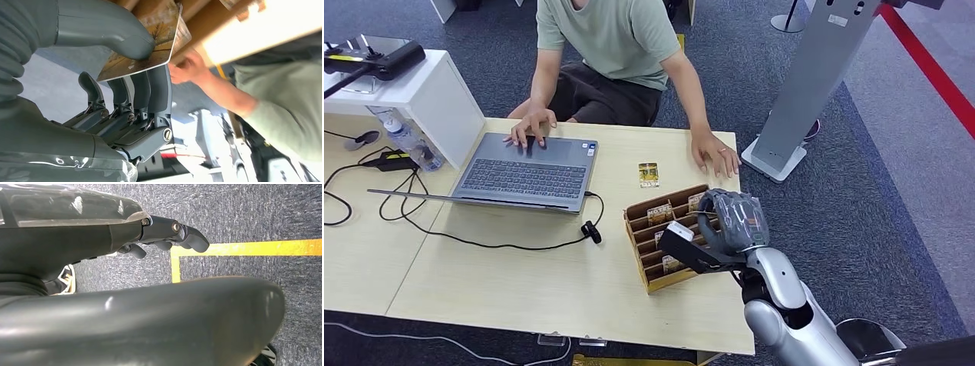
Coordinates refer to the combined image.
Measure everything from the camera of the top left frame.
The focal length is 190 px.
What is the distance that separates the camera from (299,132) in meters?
0.497

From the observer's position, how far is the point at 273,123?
0.499m

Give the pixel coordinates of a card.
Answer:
[162,53]

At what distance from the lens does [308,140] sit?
49.3cm

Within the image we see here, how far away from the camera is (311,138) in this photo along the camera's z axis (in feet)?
1.615
